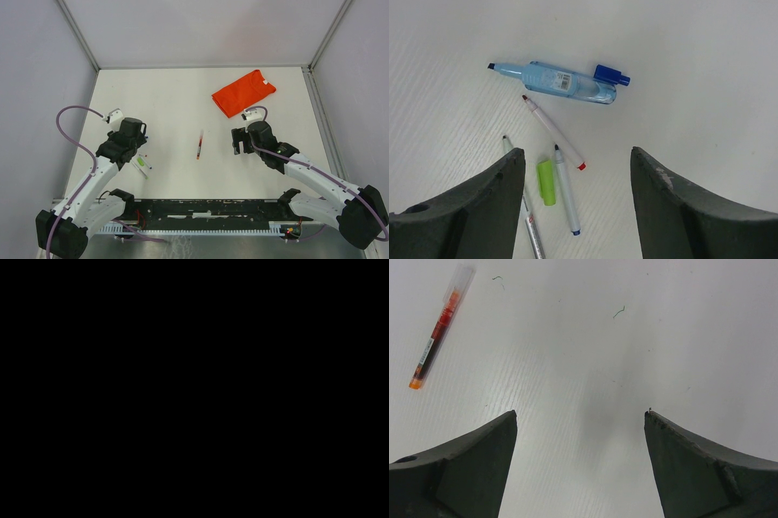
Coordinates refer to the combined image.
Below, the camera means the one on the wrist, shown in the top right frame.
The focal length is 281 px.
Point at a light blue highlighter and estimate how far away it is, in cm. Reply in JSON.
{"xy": [557, 81], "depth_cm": 25.0}
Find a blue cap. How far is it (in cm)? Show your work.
Pixel: (611, 75)
Endpoints: (595, 71), (629, 81)
Size in pixels = sqrt((629 - 595)^2 + (81 - 71)^2) = 35 px
Actual size ≈ 3.4 cm
Distance from the camera = focal length * actual size / size in pixels = 281 * 3.4 / 35 = 27.3 cm
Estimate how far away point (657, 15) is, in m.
0.273
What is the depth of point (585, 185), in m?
0.269
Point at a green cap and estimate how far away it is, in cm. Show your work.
Pixel: (545, 183)
Endpoints: (543, 159), (548, 205)
Size in pixels = sqrt((548 - 543)^2 + (205 - 159)^2) = 46 px
Actual size ≈ 4.3 cm
Distance from the camera = focal length * actual size / size in pixels = 281 * 4.3 / 46 = 26.3 cm
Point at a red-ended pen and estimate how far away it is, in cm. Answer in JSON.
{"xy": [553, 132], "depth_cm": 26.0}
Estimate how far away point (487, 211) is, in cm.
8.8
